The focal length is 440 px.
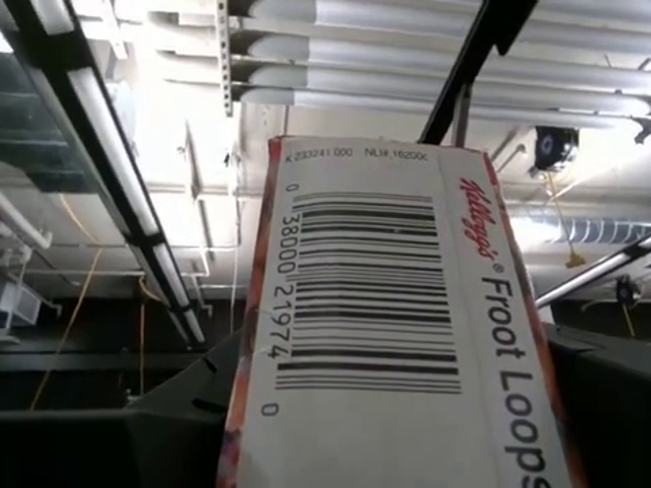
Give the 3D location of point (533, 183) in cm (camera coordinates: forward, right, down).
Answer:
(277.8, 131.4, -38.0)

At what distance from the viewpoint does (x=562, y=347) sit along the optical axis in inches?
3.17

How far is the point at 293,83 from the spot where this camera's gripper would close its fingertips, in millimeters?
1845

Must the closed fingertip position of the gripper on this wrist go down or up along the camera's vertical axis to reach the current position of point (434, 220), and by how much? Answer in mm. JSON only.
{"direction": "up", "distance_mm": 25}

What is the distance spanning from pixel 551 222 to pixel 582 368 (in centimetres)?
322.1

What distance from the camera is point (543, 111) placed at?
2.10m

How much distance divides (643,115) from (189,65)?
2.15 metres

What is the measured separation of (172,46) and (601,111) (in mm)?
1978

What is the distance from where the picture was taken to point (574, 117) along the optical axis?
212.0 centimetres

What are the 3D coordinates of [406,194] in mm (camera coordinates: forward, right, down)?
(94, 17, -10)

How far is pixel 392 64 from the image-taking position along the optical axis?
1797 mm

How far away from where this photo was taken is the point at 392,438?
0.07 metres

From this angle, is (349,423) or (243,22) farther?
(243,22)

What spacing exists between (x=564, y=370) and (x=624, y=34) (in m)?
2.23

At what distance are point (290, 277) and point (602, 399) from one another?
58 mm

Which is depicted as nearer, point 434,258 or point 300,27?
point 434,258

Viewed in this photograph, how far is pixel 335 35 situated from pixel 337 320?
70.90 inches

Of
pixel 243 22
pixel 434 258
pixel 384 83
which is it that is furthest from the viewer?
pixel 384 83

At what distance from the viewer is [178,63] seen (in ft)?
5.87

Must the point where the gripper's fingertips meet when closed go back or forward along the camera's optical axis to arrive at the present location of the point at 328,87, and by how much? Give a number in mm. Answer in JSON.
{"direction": "forward", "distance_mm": 1740}

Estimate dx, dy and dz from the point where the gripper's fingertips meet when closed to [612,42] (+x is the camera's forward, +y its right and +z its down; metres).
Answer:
(1.670, 1.153, -0.836)

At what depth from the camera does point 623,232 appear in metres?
3.00

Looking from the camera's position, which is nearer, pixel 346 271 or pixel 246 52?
pixel 346 271

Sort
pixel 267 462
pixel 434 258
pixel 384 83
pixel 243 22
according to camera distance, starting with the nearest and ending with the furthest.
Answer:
pixel 267 462 → pixel 434 258 → pixel 243 22 → pixel 384 83

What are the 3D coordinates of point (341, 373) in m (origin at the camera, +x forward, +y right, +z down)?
(0.074, 0.003, 0.022)

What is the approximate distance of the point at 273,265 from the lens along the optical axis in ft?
0.27

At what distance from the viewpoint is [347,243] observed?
0.284 feet
